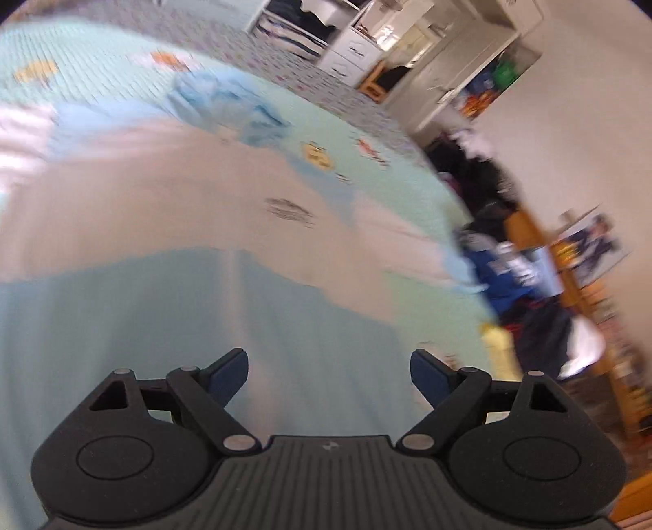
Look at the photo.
camera range to the point at (x=346, y=54) - 1931 mm
sensor-to-point at (x=284, y=264) distance - 312 mm
camera-to-point at (x=206, y=228) distance - 271 mm
camera depth of the point at (x=468, y=109) - 2394 mm
the point at (x=293, y=381) camera depth - 240 mm
lens-to-point at (x=306, y=256) distance - 341 mm
the point at (x=446, y=102) depth from viewpoint - 2311 mm
est. distance the point at (x=206, y=228) to the point at (x=468, y=109) - 3045 mm
